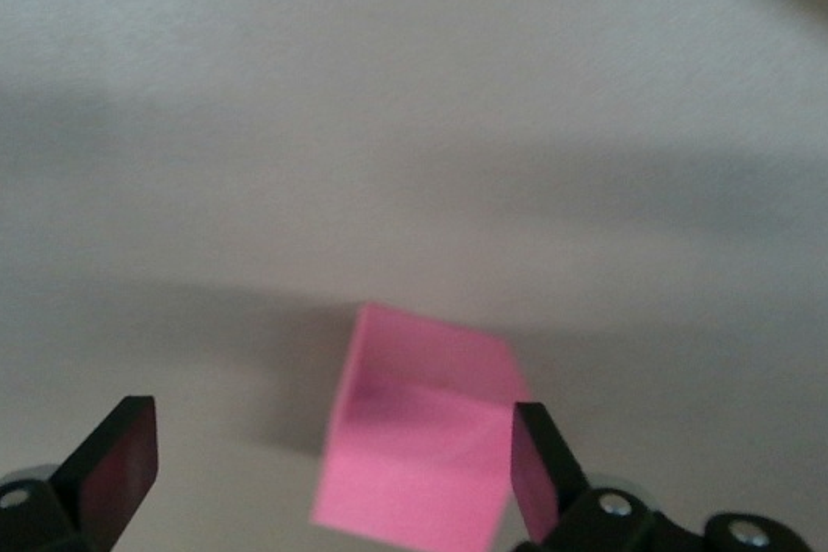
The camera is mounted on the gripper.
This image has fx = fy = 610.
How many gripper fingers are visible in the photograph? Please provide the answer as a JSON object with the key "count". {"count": 2}
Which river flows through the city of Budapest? The Danube flows through Budapest.
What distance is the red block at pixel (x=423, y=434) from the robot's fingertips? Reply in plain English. 4.1 centimetres, roughly.
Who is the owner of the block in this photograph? The photograph cannot show this.
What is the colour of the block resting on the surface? Pink.
